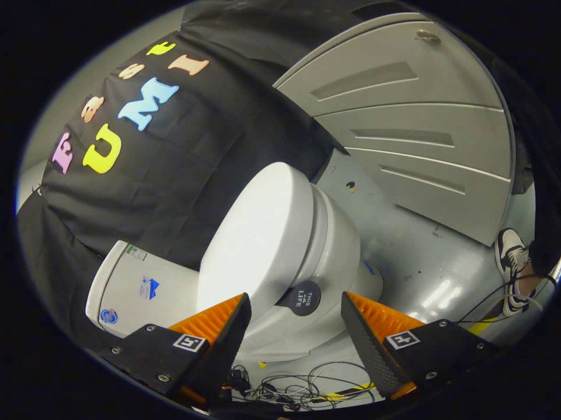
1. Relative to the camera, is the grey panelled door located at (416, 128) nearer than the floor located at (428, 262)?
yep
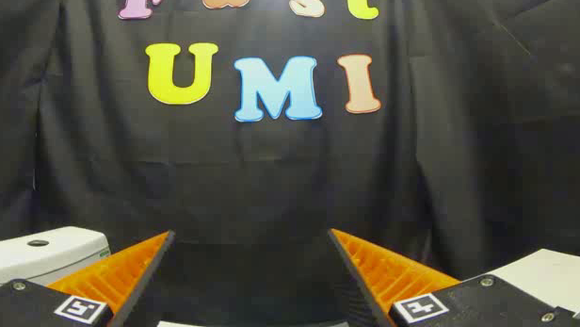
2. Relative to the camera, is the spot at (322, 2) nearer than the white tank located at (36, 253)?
nope
